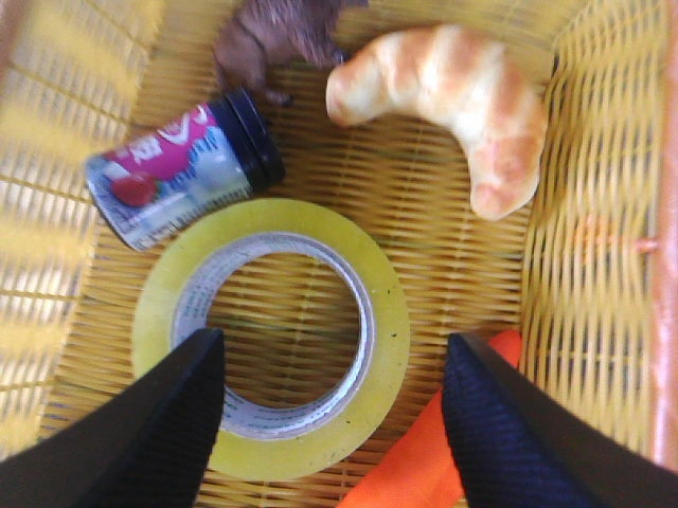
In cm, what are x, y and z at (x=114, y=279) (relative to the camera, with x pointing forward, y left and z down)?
(26.3, 11.0, 1.9)

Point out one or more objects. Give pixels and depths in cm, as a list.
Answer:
- croissant (455, 91): 24.4 cm
- tape (278, 333): 26.1 cm
- yellow basket (593, 213): 24.0 cm
- small bottle (180, 174): 22.6 cm

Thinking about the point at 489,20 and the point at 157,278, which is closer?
the point at 157,278

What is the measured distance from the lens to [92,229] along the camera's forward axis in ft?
0.86

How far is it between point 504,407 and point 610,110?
210mm

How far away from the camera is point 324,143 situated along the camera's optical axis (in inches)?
10.79

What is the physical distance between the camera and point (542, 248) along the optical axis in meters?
0.26

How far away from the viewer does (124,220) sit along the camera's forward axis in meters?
0.22

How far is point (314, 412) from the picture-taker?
21.8 cm

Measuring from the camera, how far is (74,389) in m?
0.25

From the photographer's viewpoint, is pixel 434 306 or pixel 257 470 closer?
pixel 257 470

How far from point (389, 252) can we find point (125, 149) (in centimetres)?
13.4

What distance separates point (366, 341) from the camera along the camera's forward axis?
214 mm

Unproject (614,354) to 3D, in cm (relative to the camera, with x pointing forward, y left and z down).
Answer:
(21.7, -11.5, 4.6)

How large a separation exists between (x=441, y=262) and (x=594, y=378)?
86 mm

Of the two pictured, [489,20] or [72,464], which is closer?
[72,464]

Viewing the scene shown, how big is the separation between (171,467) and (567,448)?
56mm

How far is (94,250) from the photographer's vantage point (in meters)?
0.26
